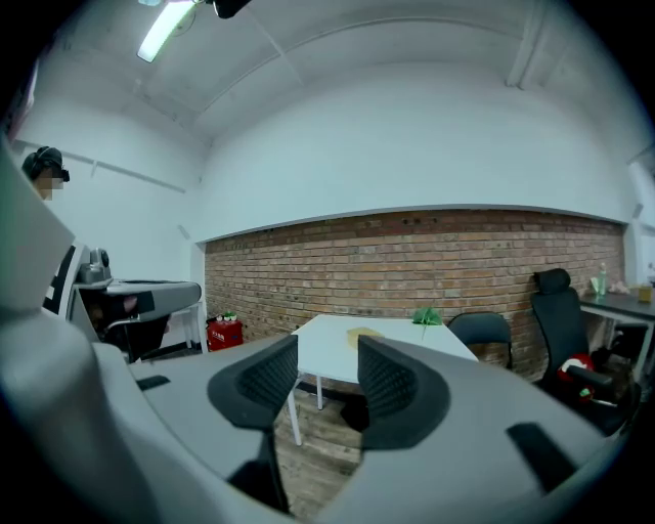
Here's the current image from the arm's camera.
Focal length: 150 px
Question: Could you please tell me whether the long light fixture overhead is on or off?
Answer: The long light fixture is switched on.

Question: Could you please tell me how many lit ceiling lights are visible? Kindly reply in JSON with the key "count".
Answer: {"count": 1}

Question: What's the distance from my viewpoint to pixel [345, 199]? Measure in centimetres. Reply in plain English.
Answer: Pixel [345, 199] sits 91.7 cm from the camera.

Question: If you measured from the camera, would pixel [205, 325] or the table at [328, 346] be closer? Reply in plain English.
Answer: Between pixel [205, 325] and the table at [328, 346], the one that comes first in depth is the table at [328, 346].

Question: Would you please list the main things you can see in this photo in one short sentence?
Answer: In view are a white table, black chairs, a brick wall section, white walls, a red item on the floor, a desk on the right, a ceiling light, a person's head at the left and the gripper's dark-tipped jaws.

